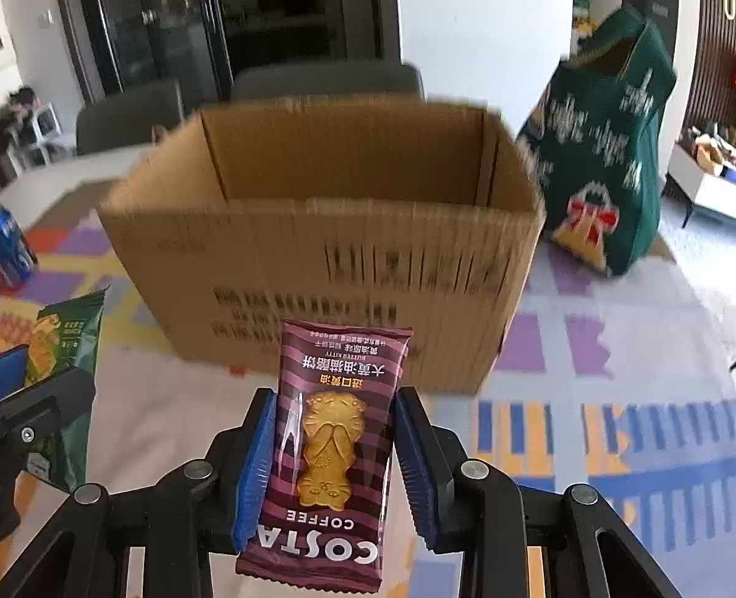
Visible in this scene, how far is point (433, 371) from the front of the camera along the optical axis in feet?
0.75

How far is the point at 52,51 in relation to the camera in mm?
1101

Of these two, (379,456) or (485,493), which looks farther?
(379,456)

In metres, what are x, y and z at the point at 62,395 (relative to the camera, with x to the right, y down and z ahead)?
(-0.100, 0.033, 0.093)

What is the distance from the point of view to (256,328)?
22.3 cm

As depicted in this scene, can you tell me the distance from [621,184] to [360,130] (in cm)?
22.7

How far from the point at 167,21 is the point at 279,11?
2.18 meters

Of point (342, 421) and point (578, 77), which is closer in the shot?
point (342, 421)

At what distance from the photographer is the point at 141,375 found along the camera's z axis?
267 millimetres

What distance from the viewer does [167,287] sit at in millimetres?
206

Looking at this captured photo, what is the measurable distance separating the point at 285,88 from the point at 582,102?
1.761ft

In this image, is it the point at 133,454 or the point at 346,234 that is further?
the point at 133,454

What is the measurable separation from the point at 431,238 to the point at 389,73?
0.56 metres

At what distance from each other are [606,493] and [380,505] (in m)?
0.20

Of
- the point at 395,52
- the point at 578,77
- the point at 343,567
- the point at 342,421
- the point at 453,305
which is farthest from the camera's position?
the point at 395,52

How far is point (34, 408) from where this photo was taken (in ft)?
0.27

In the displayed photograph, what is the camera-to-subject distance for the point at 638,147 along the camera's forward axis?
0.814 ft

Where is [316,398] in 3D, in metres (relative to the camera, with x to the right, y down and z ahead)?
(-0.015, 0.029, 0.107)

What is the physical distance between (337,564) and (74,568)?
2.57 inches

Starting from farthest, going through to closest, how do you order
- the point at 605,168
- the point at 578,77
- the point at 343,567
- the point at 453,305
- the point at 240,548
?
the point at 605,168, the point at 578,77, the point at 453,305, the point at 343,567, the point at 240,548

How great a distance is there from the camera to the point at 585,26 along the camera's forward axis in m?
2.41

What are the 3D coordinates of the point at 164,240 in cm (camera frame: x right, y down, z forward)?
(-10.5, -3.0, 17.6)

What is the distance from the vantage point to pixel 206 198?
0.29m
